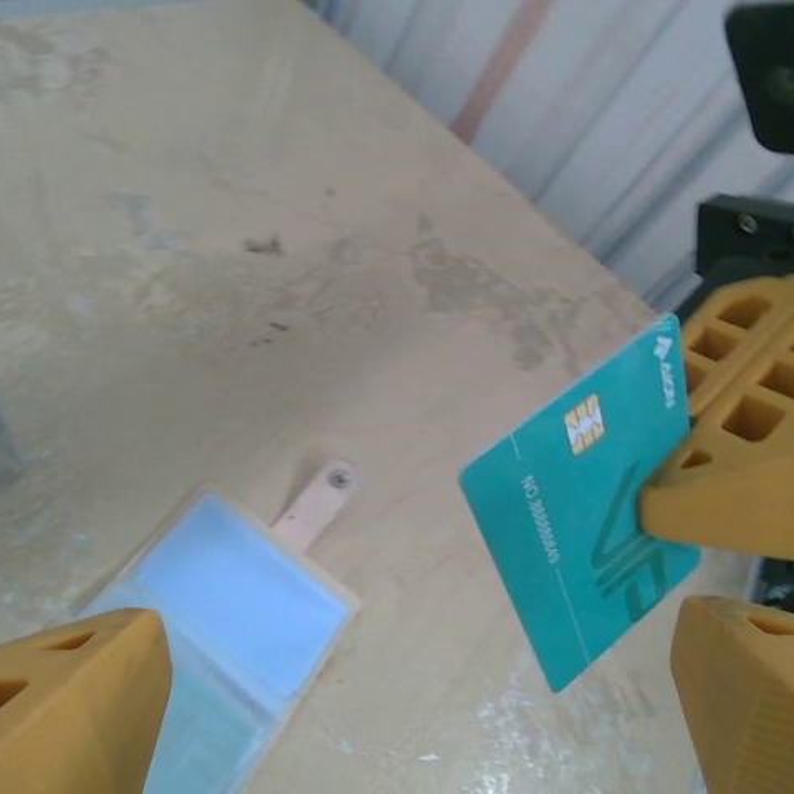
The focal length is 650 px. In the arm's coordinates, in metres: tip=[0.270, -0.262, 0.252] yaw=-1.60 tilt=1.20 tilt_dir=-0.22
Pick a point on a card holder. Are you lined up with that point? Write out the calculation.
Card holder: at (224, 621)
Where the gripper would land if lowered vertically: below the image
Error right in the image: about 0.007 m
Error up in the image: about 0.077 m
Image right, in the arm's axes = (cos(yaw), sin(yaw)) = (cos(-1.60), sin(-1.60)) = (-0.029, -1.000)
Image up, in the arm's axes = (-sin(yaw), cos(yaw)) = (1.000, -0.029)
Move = error right * image right + error up * image up = 0.007 * (-0.029, -1.000) + 0.077 * (1.000, -0.029) = (0.077, -0.009) m
Goal = tip + move = (0.270, -0.262) + (0.077, -0.009) = (0.347, -0.271) m
Length of the move = sqrt(0.077^2 + (-0.009)^2) = 0.078 m
Lined up (within 0.02 m)? 0.078 >= 0.02, so no
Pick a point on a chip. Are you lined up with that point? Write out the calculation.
Chip: at (589, 427)
Where the gripper would land if lowered vertically: below the image
Error right in the image: about 0.034 m
Error up in the image: about 0.041 m
Image right, in the arm's axes = (cos(yaw), sin(yaw)) = (cos(-1.60), sin(-1.60)) = (-0.029, -1.000)
Image up, in the arm's axes = (-sin(yaw), cos(yaw)) = (1.000, -0.029)
Move = error right * image right + error up * image up = 0.034 * (-0.029, -1.000) + 0.041 * (1.000, -0.029) = (0.040, -0.035) m
Goal = tip + move = (0.270, -0.262) + (0.040, -0.035) = (0.310, -0.297) m
Length of the move = sqrt(0.040^2 + (-0.035)^2) = 0.053 m
Lined up (within 0.02 m)? 0.053 >= 0.02, so no
